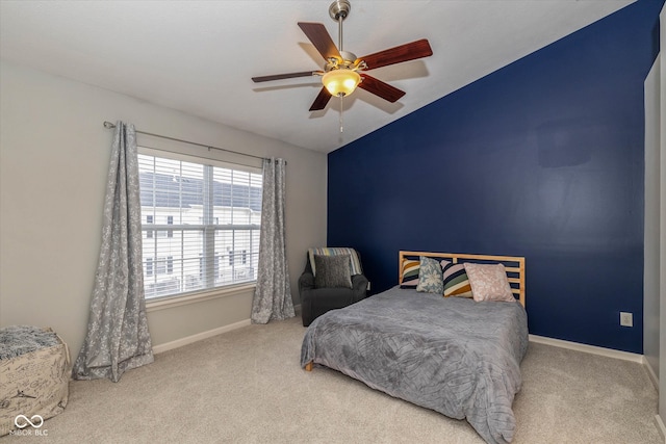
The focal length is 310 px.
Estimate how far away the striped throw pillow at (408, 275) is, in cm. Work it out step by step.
Edges: (412, 259), (408, 288)
Real span ≈ 38.1 cm
Apparent span = sqrt((412 - 408)^2 + (288 - 259)^2) = 29 px
Distance from the camera = focal length * real span / apparent span = 310 * 38.1 / 29 = 407.3 cm
